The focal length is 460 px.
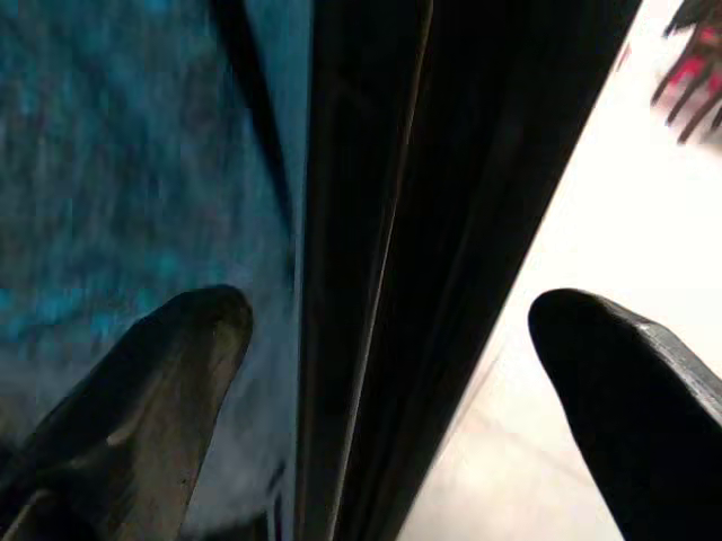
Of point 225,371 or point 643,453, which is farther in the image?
point 225,371

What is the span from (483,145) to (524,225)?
0.025 metres

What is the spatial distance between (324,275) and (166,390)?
6.3 cm

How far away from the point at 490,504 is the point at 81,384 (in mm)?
914

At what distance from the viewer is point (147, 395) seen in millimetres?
61

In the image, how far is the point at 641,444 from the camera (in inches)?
2.77

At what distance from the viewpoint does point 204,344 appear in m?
0.079

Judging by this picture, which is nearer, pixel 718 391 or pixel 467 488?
pixel 718 391

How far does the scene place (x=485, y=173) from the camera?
10.5 centimetres

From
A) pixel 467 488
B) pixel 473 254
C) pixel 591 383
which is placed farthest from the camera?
pixel 467 488

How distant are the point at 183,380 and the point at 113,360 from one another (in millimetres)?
10

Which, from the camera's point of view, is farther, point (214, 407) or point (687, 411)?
point (214, 407)

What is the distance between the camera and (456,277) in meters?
0.125

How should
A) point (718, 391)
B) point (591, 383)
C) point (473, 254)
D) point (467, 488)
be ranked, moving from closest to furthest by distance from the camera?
1. point (718, 391)
2. point (591, 383)
3. point (473, 254)
4. point (467, 488)

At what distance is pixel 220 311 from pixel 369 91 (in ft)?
0.174

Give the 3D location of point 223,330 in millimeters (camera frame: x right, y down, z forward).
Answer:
(-27, 13, 88)

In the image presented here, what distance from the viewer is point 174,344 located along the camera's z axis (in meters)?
0.070

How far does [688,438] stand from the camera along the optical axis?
0.205ft

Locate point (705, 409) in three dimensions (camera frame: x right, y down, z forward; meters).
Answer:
(0.046, 0.019, 0.060)

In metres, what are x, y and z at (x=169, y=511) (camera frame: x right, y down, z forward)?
(-0.029, 0.038, 0.069)

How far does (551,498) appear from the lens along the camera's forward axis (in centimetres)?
82.8

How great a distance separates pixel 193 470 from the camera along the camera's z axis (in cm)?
7.6
